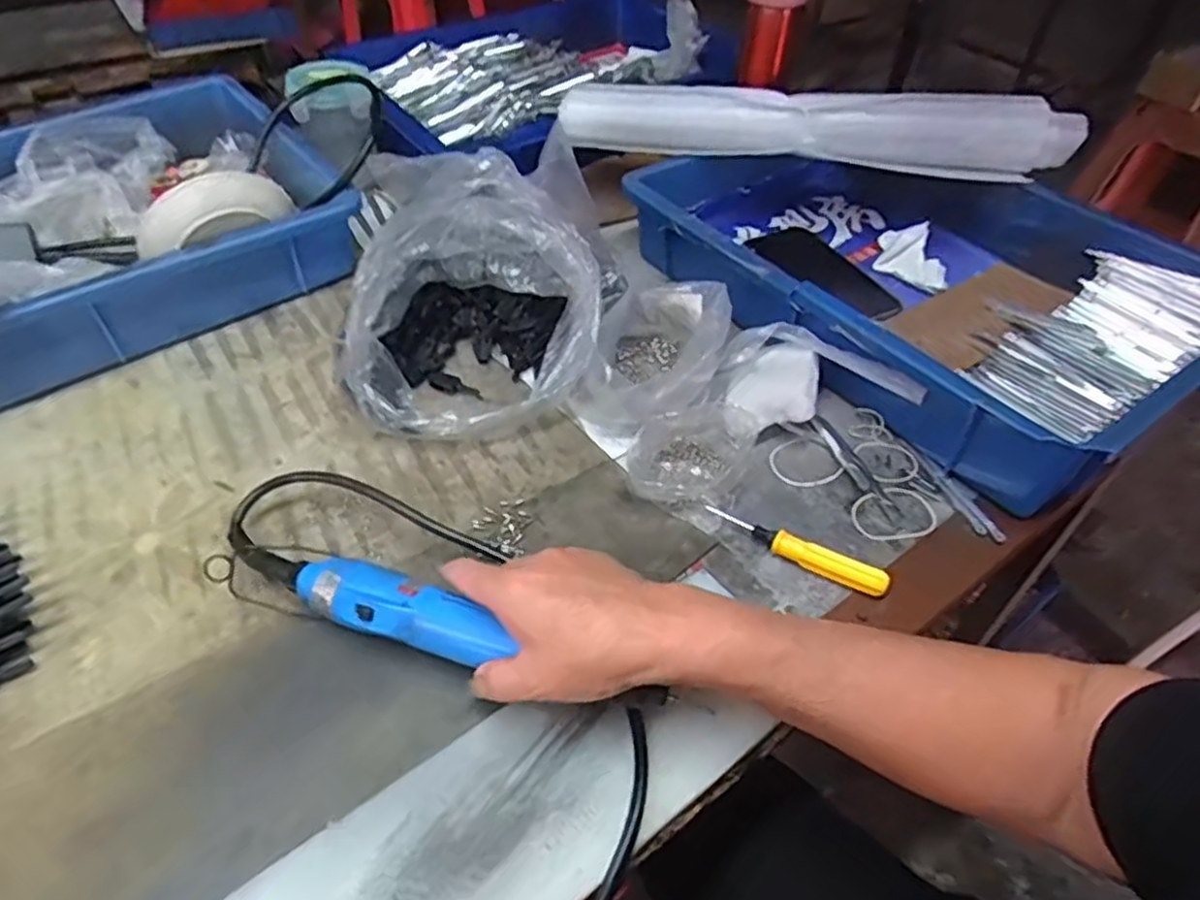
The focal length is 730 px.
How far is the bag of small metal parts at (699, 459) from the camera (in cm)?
49.0
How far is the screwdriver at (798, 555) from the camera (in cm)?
45.5
